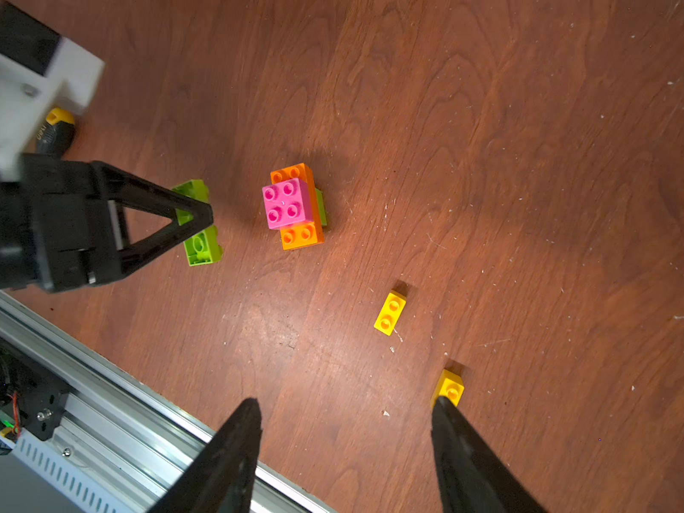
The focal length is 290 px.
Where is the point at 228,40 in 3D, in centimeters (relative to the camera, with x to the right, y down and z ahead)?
(-11.7, -20.9, 29.7)

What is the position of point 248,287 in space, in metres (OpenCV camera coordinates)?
(-0.095, 0.029, 0.296)

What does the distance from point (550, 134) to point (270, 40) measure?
0.27 m

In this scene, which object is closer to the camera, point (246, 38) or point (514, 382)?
point (514, 382)

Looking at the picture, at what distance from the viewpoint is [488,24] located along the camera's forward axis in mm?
235

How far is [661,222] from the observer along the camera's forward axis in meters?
0.21

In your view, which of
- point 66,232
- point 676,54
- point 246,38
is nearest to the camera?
point 66,232

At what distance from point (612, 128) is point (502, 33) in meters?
0.11

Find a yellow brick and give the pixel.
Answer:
[451, 390]

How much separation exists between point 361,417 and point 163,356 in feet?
0.73

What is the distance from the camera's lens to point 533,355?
23.2 centimetres

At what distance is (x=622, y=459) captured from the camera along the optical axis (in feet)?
0.72

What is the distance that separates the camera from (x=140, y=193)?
0.20 meters

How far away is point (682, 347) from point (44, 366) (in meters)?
0.65

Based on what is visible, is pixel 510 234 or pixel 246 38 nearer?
pixel 510 234

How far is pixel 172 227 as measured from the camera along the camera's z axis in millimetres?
229

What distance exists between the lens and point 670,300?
0.21 m

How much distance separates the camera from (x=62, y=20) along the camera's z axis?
34.8 cm
